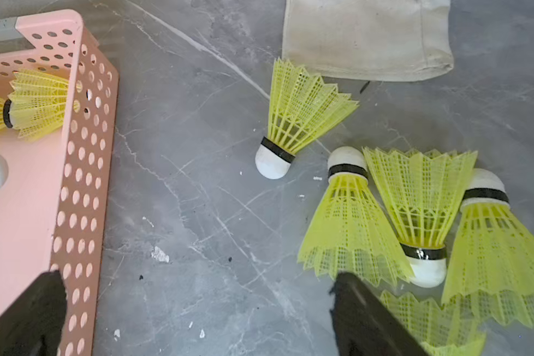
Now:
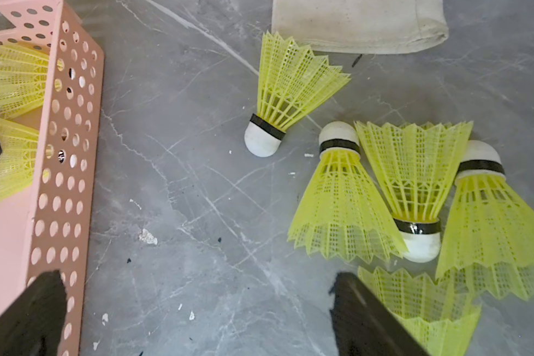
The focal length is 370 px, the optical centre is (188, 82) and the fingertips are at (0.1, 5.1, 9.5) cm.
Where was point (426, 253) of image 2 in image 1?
[432, 278]
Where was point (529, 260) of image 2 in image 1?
out of view
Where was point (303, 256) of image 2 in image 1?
[311, 278]
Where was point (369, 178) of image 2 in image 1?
[377, 203]
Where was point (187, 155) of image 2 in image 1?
[199, 175]
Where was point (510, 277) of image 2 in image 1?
[515, 304]
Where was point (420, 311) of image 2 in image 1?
[426, 336]
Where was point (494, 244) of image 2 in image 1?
[498, 272]
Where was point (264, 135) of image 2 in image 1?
[274, 158]
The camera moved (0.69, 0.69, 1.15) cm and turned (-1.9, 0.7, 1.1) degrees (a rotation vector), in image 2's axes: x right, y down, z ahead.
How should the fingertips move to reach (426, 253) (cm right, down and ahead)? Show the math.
Match in image 1: (432, 278)
Lens distortion: small
With the camera's turn undone = (432, 278) rotated by (1.9, -0.7, -1.1) degrees = (425, 257)
Shift in y = 257 − 253 = 4 px, too small to triangulate
Estimated depth ≈ 21.5 cm
Right of the camera ≈ 13.8 cm
Down from the camera ≈ 9.2 cm
From the fingertips = (right, down, depth) − fingertips = (13.8, 9.2, 21.5) − (0.1, 5.1, 9.5) = (13.7, 4.1, 12.0) cm
Would the fingertips close on that exact spot? no
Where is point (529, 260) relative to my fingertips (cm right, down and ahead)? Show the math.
Match in image 1: out of view, so can't triangulate
Estimated depth ≈ 17.9 cm
Right of the camera ≈ 16.6 cm
Down from the camera ≈ 8.1 cm
From the fingertips = (right, down, depth) − fingertips = (16.6, 8.1, 17.9) − (0.1, 5.1, 9.5) = (16.5, 3.0, 8.4) cm
Would the fingertips close on that exact spot? no
